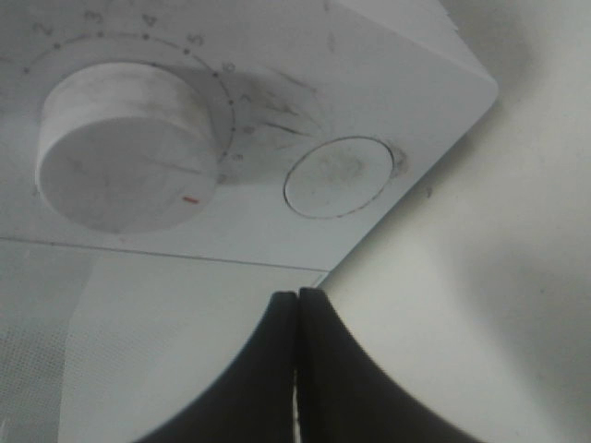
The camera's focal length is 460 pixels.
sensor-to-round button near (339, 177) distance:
14.4 cm
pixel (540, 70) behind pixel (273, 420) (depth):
8.3 cm
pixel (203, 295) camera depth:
17.6 cm
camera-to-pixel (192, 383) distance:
23.4 cm
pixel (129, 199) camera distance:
10.4 cm
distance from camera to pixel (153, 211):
10.9 cm
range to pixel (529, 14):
15.4 cm
